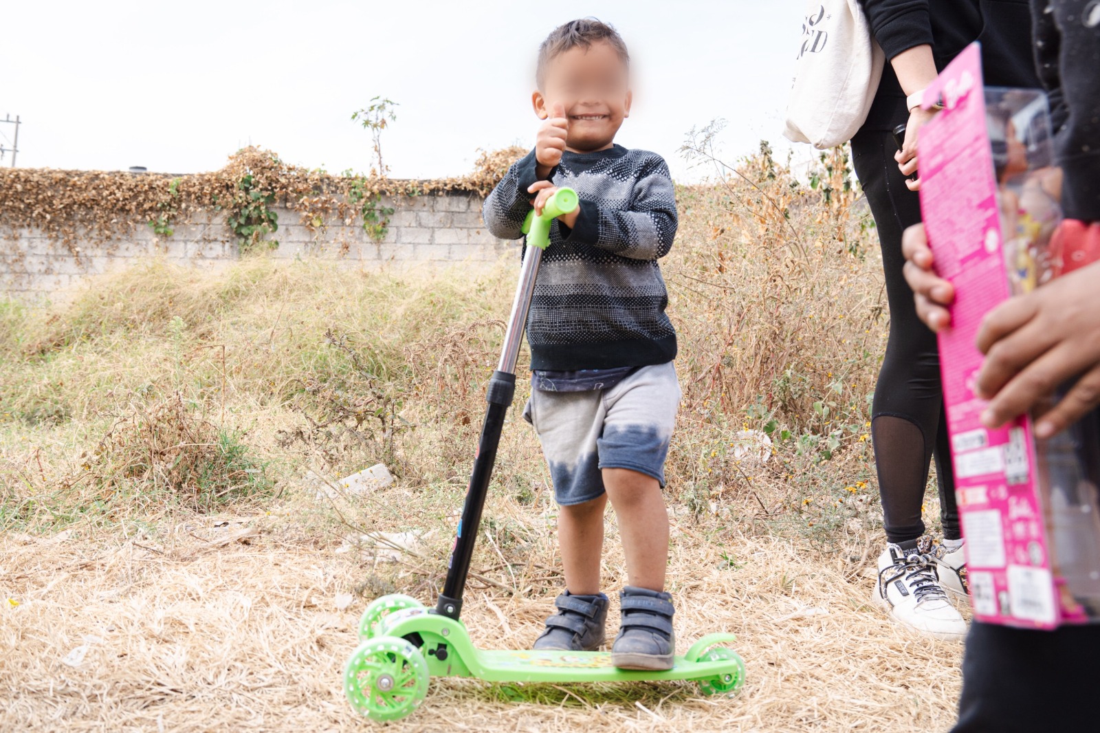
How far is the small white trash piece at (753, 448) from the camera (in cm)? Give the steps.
Endpoints: (733, 446), (772, 446)
Real size ~ 15.6 cm
Size in pixels = 772 - 733 = 39 px
Focal length ~ 810 px
Distance = focal length * real size / size in pixels = 810 * 15.6 / 39 = 324.0 cm
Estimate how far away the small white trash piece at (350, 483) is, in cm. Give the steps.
Endpoints: (316, 497), (390, 472)
Real size ~ 31.0 cm
Size in pixels = sqrt((390 - 316)**2 + (497 - 472)**2) = 78 px
Distance = focal length * real size / size in pixels = 810 * 31.0 / 78 = 321.9 cm
